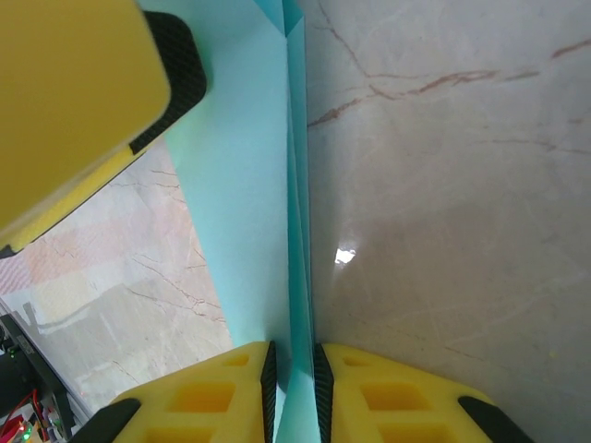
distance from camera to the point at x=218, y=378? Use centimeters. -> Roughly 7.0 cm.
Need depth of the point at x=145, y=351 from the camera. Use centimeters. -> Roughly 17.6 cm.
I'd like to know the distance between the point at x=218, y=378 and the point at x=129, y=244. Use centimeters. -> Roughly 10.1 cm.
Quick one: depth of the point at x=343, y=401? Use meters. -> Roughly 0.063 m.
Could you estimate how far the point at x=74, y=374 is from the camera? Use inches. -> Roughly 11.9 in.
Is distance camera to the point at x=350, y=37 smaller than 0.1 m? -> Yes.
